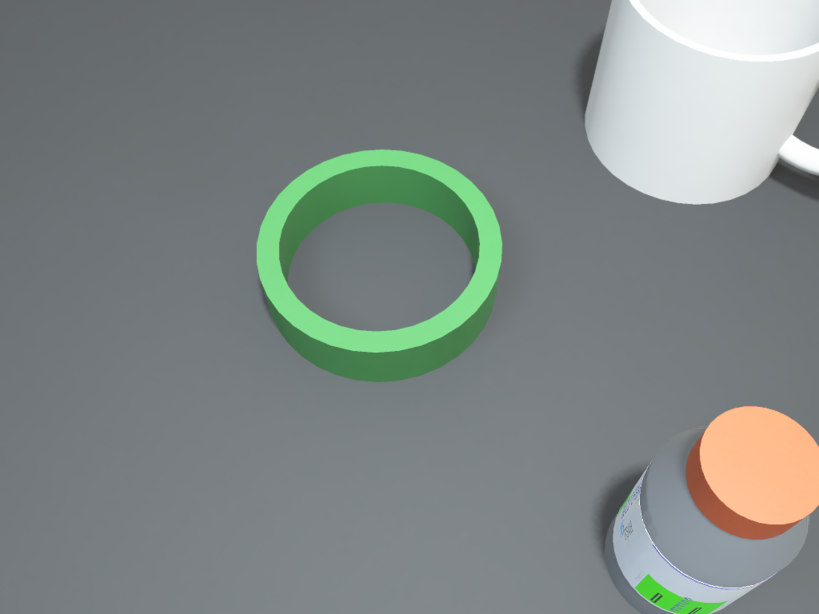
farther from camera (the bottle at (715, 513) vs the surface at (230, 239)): The surface at (230, 239)
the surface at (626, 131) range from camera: 0.34 m
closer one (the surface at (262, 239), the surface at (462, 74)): The surface at (262, 239)
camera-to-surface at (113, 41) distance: 0.41 m
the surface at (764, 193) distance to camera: 0.36 m
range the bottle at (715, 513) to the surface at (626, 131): 0.18 m
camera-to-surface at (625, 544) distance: 0.25 m
